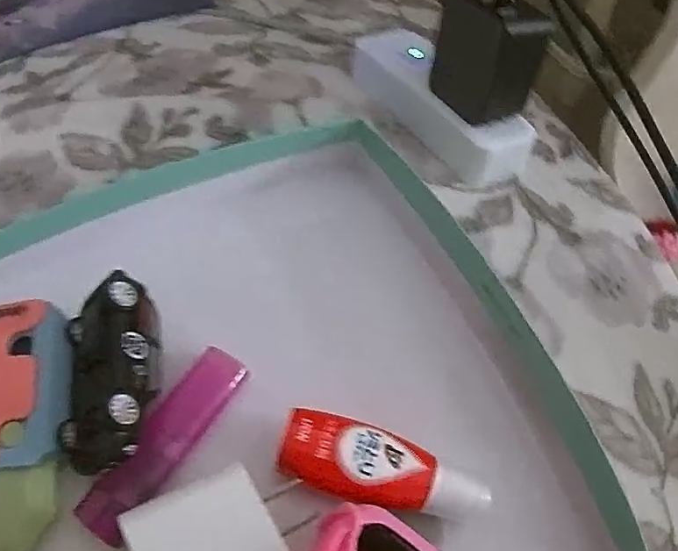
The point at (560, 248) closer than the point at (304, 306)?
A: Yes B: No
B: No

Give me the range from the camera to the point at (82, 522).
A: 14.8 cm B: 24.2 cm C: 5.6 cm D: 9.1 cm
A: 14.8 cm

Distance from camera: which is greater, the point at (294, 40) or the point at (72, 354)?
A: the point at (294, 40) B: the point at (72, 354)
A: the point at (294, 40)

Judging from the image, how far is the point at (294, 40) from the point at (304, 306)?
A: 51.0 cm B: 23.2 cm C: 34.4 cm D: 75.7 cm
B: 23.2 cm

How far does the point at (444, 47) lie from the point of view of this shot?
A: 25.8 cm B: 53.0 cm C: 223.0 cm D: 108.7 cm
A: 25.8 cm

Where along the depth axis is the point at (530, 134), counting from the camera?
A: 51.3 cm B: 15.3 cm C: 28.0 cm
C: 28.0 cm

